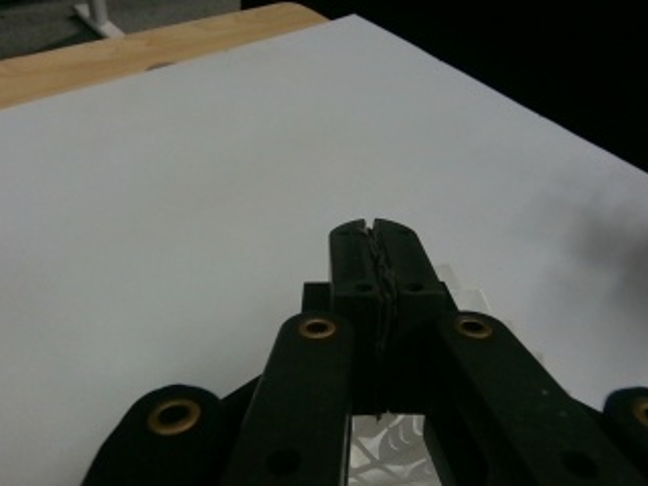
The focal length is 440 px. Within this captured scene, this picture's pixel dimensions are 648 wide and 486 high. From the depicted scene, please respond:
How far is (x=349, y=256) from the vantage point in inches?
3.75

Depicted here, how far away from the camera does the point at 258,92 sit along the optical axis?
0.376 m

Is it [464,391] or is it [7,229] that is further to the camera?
[7,229]

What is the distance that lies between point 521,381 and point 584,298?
0.272 metres

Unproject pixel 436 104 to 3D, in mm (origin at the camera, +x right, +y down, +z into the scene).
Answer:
(109, -134, 425)

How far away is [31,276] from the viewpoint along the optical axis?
22.0 centimetres

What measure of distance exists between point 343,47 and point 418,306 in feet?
1.460

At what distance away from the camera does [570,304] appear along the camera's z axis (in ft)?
0.930

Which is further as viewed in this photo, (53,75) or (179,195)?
(53,75)

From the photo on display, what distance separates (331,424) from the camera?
5.4cm

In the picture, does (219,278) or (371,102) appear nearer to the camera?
(219,278)

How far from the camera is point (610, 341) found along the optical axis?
0.884 feet

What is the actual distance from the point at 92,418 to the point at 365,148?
10.24 inches

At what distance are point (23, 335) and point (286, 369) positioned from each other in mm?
191

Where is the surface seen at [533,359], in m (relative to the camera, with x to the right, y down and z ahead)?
(0.032, 0.018, 0.066)

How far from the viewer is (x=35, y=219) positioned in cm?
24.4

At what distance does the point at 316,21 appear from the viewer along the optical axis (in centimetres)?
54.6
